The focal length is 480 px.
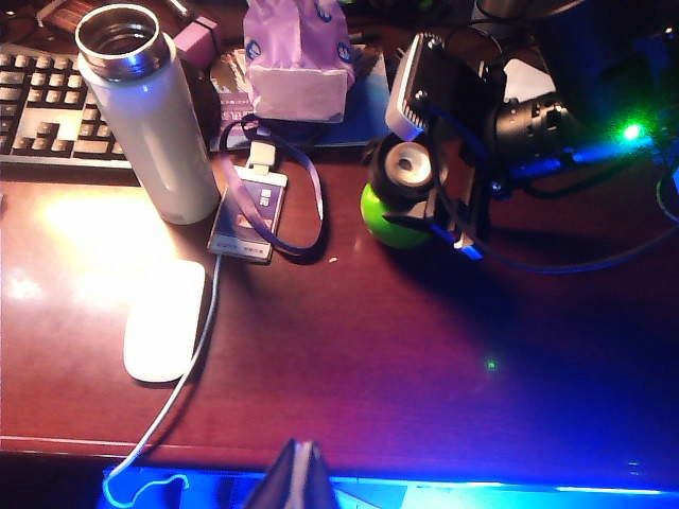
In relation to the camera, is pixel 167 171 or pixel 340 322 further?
pixel 340 322

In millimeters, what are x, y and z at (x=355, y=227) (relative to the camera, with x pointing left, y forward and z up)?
(-8, 493, 29)

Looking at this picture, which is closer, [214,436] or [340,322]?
[214,436]

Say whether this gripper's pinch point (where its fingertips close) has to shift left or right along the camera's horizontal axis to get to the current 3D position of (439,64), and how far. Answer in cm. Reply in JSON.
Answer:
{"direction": "right", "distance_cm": 7.0}

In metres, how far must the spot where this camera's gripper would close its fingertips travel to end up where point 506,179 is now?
0.300

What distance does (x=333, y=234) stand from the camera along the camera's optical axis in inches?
19.17

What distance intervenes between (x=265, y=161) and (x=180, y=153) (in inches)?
4.94

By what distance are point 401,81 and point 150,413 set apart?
1.062 feet

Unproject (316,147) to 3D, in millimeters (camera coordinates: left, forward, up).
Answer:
(36, 536, 120)

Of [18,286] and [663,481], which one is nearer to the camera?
[663,481]

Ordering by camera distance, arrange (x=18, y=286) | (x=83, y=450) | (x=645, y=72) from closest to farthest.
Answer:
(x=645, y=72) → (x=83, y=450) → (x=18, y=286)

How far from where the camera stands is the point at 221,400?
0.405 m

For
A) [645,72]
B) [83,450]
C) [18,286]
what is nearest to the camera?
[645,72]

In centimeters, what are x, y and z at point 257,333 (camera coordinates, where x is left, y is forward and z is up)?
(8.2, 43.4, -7.0)

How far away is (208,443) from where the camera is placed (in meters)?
0.389

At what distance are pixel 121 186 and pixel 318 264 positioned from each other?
22.1cm

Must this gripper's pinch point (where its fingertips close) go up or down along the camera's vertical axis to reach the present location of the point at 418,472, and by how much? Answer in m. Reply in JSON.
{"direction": "down", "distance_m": 0.136}

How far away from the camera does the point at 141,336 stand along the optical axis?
0.416m

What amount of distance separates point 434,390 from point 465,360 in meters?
0.041

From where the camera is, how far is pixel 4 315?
427 mm

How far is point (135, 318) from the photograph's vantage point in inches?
16.65

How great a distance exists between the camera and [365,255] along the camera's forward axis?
1.570ft

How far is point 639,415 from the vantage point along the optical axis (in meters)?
0.419

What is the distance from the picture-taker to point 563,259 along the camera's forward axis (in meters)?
0.489

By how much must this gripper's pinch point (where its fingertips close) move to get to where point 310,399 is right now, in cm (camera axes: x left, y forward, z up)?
(2.3, 31.5, -8.4)

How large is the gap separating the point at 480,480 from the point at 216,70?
0.512 meters

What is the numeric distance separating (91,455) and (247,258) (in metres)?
0.205
